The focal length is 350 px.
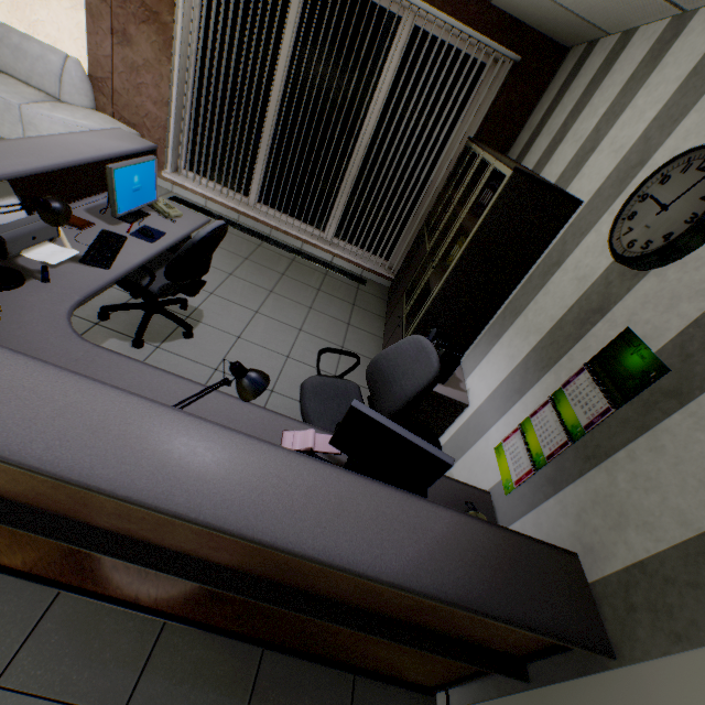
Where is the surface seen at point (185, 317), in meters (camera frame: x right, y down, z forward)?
(-1.57, -0.33, 3.31)

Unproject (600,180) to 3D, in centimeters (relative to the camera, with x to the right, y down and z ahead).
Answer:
(164, -114, 233)

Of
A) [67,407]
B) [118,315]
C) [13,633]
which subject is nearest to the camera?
[67,407]

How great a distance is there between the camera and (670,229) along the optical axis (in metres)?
1.60

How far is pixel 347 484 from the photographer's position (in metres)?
1.26

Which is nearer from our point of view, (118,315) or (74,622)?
(74,622)

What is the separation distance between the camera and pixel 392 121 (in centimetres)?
448

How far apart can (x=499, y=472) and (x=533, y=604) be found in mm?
1014

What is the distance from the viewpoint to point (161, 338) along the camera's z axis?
9.87 ft

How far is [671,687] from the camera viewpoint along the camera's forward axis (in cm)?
102

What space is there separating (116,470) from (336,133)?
4.55m

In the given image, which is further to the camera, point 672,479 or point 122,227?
point 122,227

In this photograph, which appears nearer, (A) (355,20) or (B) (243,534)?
(B) (243,534)

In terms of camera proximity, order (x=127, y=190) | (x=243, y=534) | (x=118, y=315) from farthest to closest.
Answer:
(x=118, y=315)
(x=127, y=190)
(x=243, y=534)

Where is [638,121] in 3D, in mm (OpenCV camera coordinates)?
(1787, -1442, 2203)

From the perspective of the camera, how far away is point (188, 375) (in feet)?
9.32

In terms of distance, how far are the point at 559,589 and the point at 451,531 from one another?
0.44 metres

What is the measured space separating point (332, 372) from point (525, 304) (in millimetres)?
1841

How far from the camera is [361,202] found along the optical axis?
4797 millimetres

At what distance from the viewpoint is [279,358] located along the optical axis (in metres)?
3.39

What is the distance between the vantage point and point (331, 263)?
539 centimetres

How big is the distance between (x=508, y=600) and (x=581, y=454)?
2.69ft

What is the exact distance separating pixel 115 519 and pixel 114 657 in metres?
0.90
